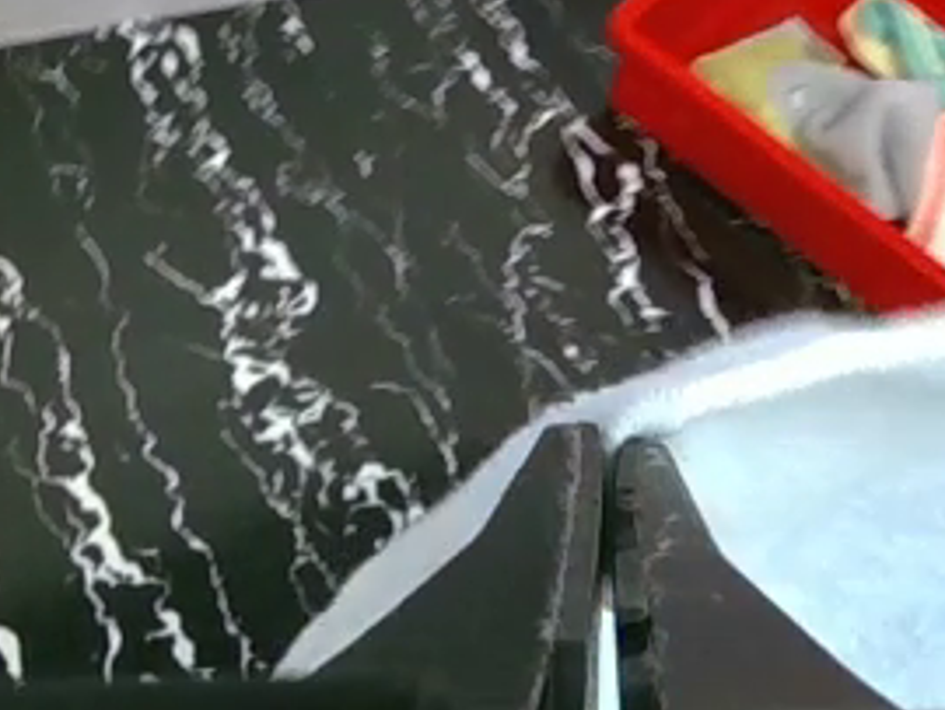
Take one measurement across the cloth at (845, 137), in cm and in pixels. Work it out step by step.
Actual size ≈ 8.6 cm
Endpoints: (785, 122), (924, 157)
Size in the image = √((924 - 785)² + (157 - 122)²) = 143 px
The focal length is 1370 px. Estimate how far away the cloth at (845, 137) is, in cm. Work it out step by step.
Depth = focal length · actual size / size in the image = 1370 · 8.6 / 143 = 82.4 cm
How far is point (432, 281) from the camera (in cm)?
76.0
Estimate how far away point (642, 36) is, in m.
0.814
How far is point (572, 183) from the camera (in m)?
0.822
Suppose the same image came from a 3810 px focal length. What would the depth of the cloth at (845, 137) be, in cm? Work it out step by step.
Depth = focal length · actual size / size in the image = 3810 · 8.6 / 143 = 229.1 cm
